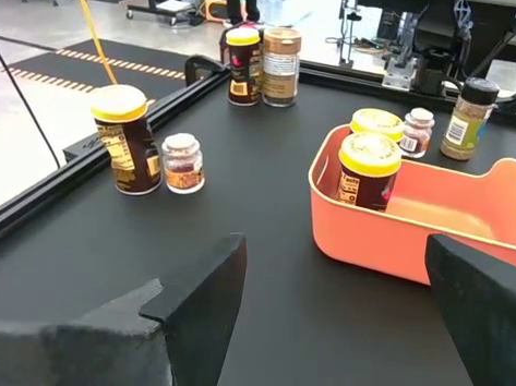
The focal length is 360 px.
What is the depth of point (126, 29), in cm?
366.2
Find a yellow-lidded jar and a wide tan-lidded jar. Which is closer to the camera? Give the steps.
Yellow-lidded jar: at (369, 152), depth ≈ 27.9 cm
Wide tan-lidded jar: at (282, 37), depth ≈ 52.5 cm
Depths: 27.9 < 52.5
Answer: yellow-lidded jar
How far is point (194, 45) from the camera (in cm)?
344.7
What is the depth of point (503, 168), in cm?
36.0
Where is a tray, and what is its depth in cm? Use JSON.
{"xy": [490, 207], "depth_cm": 37.6}
